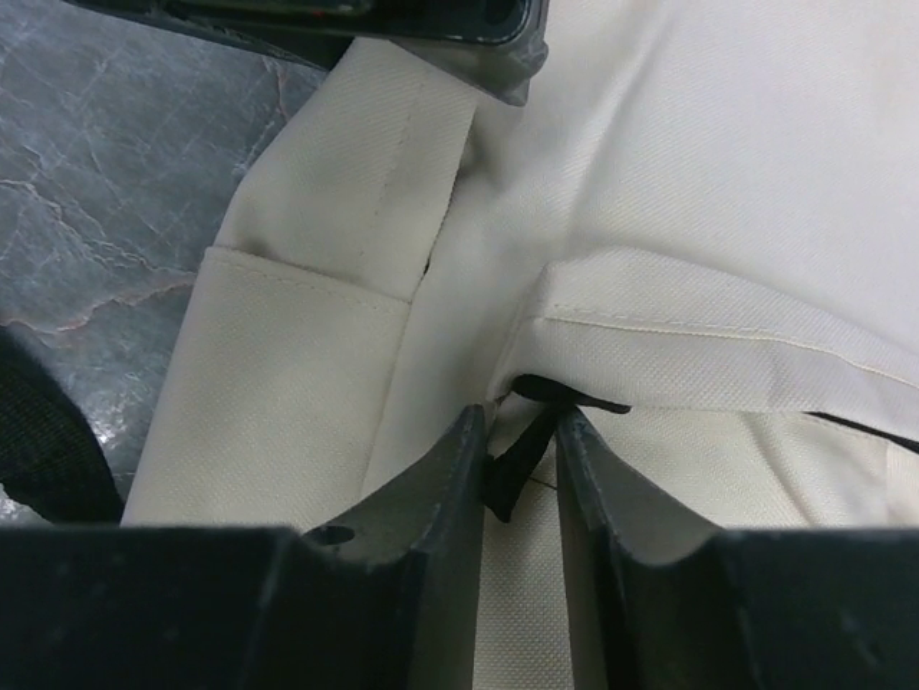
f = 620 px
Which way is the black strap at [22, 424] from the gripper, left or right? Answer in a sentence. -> For the black strap at [22, 424], it's left.
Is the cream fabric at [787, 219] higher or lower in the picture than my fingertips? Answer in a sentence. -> The cream fabric at [787, 219] is higher in the picture.
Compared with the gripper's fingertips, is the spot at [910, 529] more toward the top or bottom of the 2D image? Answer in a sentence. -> The spot at [910, 529] is nearer the bottom of the 2D image than the gripper's fingertips.
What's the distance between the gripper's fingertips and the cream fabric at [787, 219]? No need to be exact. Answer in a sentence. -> It's 11 centimeters.
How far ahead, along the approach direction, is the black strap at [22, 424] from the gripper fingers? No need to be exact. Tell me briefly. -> Estimated 2 centimeters.
